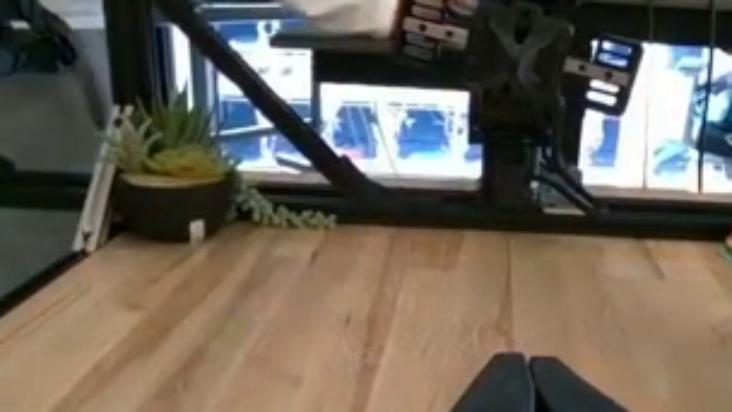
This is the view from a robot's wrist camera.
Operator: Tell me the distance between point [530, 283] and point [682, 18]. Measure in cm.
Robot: roughly 55.2 centimeters
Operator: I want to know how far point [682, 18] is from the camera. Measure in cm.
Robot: roughly 99.2 centimeters
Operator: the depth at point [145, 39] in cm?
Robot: roughly 74.2 centimeters
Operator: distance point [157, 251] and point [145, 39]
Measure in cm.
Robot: roughly 19.5 centimeters
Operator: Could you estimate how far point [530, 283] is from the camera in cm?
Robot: roughly 62.8 centimeters
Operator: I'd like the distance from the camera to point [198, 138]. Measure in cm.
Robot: roughly 74.4 centimeters
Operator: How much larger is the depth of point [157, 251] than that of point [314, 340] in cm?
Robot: roughly 17.0 centimeters
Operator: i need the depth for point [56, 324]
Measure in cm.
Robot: roughly 56.5 centimeters
